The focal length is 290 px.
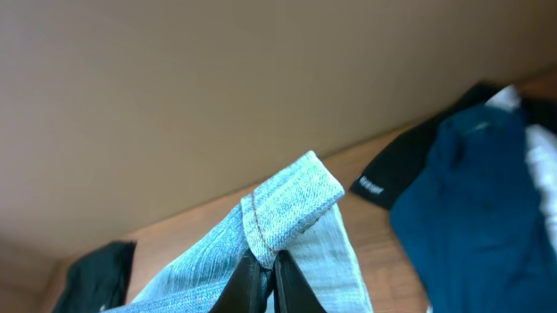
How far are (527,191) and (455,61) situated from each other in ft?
0.836

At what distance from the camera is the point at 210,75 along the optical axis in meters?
0.511

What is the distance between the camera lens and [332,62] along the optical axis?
518 millimetres

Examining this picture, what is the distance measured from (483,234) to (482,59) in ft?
1.067

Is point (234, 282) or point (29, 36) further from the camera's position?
point (29, 36)

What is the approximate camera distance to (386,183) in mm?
581

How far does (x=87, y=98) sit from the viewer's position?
20.42 inches

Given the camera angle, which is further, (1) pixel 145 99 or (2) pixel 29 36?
(1) pixel 145 99

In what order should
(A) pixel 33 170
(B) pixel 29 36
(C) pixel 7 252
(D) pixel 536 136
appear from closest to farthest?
(B) pixel 29 36, (D) pixel 536 136, (A) pixel 33 170, (C) pixel 7 252

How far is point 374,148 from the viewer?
0.660m

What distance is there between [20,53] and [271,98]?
1.358 feet

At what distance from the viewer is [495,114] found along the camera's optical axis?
546mm

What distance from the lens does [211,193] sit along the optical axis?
786mm

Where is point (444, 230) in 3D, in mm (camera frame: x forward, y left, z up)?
(475, -270, -121)

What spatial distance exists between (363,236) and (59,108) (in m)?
0.623

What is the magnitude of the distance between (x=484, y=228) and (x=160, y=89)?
0.586 metres

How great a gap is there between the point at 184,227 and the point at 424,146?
63.9 centimetres

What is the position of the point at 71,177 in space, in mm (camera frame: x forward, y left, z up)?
(684, 499, -52)

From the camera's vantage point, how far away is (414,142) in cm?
60.1

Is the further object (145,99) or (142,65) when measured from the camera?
(145,99)

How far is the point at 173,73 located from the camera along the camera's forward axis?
1.644ft

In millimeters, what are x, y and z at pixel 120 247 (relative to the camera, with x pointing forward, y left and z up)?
(841, 466, -269)

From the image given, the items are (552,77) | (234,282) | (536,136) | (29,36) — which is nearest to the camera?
(234,282)
